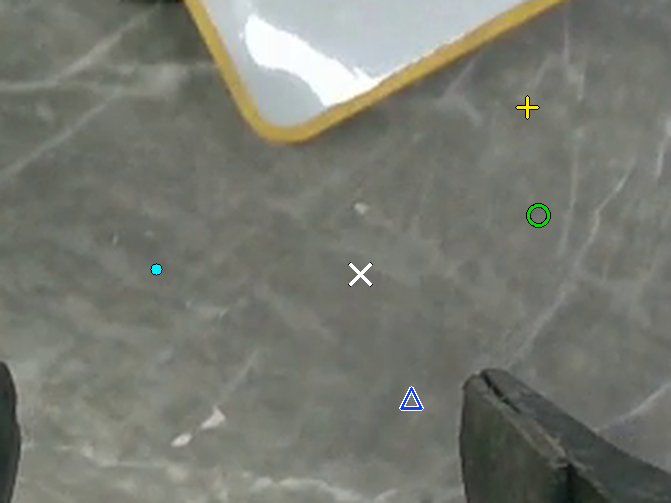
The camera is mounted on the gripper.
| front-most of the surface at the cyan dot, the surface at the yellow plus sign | The surface at the cyan dot. |
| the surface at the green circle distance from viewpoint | 48.4 cm. |
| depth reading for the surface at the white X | 44.4 cm. |
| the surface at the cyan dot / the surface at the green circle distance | 18.5 cm. |
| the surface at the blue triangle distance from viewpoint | 43.9 cm. |
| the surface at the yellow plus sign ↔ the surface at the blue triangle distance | 15.7 cm. |
